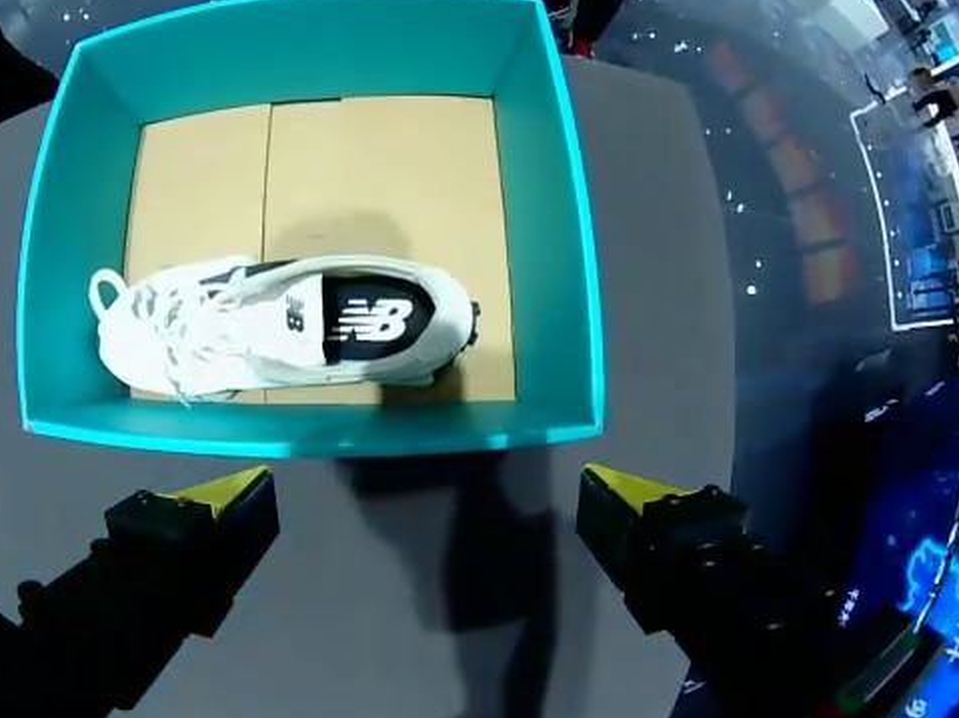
Which object has the smaller footprint in reality, the tongue near 291,323 or the shoe near 225,327?
tongue
I need the shoe near 225,327 at the teal shoebox near 371,41. Do I move it left or right in the picture?
right
In the image, does the tongue near 291,323 appear up or down from the teal shoebox near 371,41?
down
Compared to the shoe near 225,327, is the teal shoebox near 371,41 down or up on screen?
up
